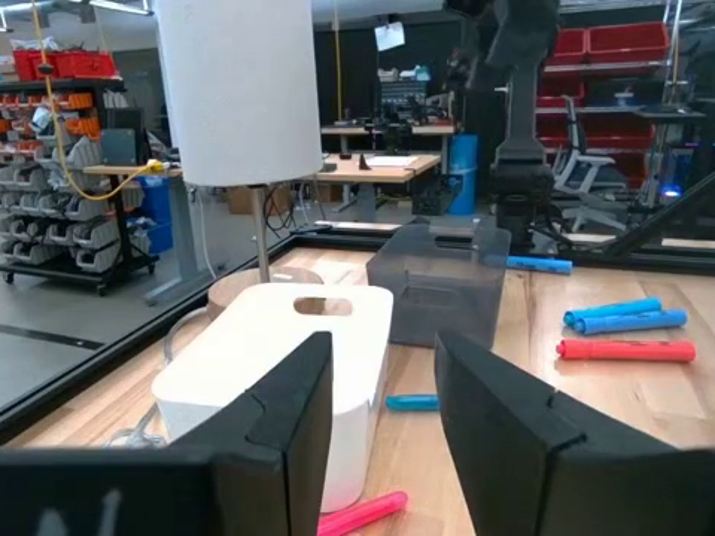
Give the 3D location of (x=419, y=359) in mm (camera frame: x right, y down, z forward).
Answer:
(61, 91, 478)

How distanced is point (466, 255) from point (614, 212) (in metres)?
3.757

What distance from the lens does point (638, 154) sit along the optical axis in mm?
3832

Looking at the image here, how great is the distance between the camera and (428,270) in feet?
2.136

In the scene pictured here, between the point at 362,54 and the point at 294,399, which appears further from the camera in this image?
the point at 362,54

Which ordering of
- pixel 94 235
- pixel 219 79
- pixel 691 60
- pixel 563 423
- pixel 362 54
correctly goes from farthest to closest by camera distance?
pixel 362 54
pixel 691 60
pixel 94 235
pixel 219 79
pixel 563 423

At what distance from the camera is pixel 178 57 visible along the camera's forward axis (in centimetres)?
45.7

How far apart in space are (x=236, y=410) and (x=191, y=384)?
25.1 cm

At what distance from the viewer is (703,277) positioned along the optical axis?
663 millimetres

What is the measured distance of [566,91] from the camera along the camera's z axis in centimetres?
424.8

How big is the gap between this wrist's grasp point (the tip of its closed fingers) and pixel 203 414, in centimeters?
21.0

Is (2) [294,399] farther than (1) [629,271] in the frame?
No

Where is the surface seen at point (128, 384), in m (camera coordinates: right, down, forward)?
(-0.217, 0.111, 0.448)

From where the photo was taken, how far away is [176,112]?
0.483 meters

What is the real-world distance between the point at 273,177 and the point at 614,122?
4.318 meters

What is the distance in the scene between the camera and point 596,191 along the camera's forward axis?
3734 mm

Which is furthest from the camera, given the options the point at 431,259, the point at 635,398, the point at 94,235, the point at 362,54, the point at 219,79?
the point at 362,54

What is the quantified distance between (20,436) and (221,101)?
340 millimetres

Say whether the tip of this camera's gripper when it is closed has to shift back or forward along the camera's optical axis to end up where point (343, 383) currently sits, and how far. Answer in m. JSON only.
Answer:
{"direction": "forward", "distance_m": 0.187}

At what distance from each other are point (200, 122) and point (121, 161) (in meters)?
2.420

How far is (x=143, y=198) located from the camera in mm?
3223

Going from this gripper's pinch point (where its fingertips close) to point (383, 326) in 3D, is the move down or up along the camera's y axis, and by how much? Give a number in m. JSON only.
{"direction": "down", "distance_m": 0.027}

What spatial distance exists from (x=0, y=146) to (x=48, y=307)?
1017 mm

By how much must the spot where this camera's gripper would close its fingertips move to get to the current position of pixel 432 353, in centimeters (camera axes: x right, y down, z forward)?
(6.9, 6.7, 38.1)

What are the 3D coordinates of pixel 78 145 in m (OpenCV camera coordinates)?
(-1.534, -0.674, 2.589)

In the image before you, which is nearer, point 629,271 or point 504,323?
point 504,323

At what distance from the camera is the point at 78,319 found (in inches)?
102.00
